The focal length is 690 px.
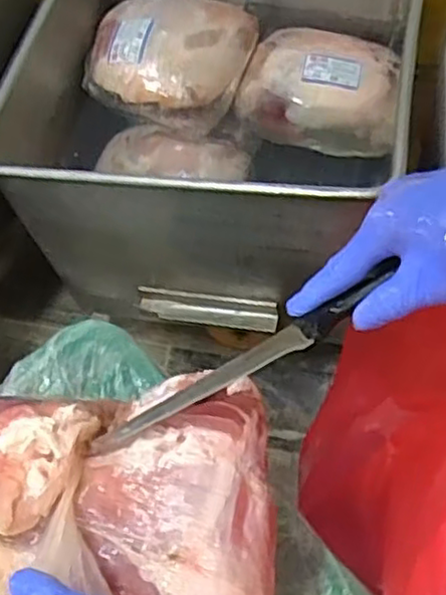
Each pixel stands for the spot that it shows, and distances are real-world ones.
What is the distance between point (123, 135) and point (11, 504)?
3.069 ft

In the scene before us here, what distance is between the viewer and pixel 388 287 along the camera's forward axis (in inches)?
17.39

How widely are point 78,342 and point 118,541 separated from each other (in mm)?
298

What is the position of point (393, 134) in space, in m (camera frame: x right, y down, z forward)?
(0.310, -0.298, 1.278)

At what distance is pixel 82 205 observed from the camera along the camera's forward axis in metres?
1.070

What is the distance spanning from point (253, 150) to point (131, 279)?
0.343 m

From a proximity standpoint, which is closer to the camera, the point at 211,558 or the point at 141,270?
the point at 211,558

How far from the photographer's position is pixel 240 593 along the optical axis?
0.510 m

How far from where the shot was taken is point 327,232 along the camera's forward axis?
102.3cm

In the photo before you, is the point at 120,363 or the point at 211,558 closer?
the point at 211,558

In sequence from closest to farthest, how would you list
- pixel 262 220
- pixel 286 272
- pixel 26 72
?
pixel 262 220, pixel 286 272, pixel 26 72

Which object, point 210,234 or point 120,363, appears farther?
point 210,234

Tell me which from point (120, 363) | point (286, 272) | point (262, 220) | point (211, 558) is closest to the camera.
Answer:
point (211, 558)

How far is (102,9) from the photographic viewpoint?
142.5 cm

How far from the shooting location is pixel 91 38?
134.5 centimetres

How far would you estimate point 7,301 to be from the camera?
161.0cm

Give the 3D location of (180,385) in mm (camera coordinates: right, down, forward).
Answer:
(-34, 69, 543)

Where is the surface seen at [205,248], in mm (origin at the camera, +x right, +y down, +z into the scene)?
(-29, -79, 1120)

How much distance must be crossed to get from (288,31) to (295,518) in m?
1.045

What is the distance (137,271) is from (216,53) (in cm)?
43.7

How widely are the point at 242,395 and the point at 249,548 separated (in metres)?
0.116

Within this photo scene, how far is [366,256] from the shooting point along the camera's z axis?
44.0cm

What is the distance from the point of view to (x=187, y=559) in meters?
0.503
